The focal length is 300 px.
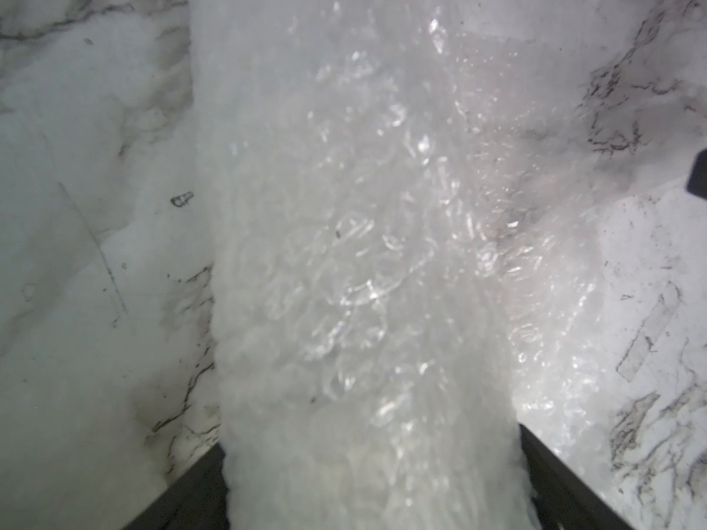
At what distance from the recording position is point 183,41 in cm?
12.4

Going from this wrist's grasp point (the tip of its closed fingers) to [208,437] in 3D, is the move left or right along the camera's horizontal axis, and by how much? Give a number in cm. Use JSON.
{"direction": "left", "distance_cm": 6.5}

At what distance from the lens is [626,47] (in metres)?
0.145

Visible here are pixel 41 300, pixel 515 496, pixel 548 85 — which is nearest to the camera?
pixel 515 496

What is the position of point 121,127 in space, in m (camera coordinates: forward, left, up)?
(0.122, 0.089, 0.050)

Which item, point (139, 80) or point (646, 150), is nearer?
point (139, 80)

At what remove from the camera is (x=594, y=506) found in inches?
2.33

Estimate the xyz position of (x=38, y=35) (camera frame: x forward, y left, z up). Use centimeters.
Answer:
(12.0, 11.7, 8.0)

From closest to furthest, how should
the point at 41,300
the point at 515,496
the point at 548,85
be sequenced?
the point at 515,496
the point at 41,300
the point at 548,85

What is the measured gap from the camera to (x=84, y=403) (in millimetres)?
119

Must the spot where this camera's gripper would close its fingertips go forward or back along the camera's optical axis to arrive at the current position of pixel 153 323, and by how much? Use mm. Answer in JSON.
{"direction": "forward", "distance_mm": 28}

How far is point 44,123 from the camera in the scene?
120mm

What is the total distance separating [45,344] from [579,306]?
0.227m

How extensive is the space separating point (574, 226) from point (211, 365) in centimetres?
17.6

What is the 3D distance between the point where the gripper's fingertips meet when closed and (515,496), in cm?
4.1

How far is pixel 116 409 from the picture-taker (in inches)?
4.73

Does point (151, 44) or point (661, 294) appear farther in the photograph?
point (661, 294)

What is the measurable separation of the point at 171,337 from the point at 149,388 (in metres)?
0.020

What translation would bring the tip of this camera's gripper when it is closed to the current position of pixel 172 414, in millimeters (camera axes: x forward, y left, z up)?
(28, 78, -4)

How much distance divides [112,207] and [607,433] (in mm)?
244

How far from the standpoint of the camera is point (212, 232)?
12.2cm

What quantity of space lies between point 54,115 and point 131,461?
127 mm

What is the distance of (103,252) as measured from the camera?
0.396ft

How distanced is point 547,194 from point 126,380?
197 mm

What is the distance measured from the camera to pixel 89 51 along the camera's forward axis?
0.122 meters

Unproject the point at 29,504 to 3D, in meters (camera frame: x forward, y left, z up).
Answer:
(0.117, 0.119, -0.083)

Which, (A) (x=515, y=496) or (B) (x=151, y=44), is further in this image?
(B) (x=151, y=44)
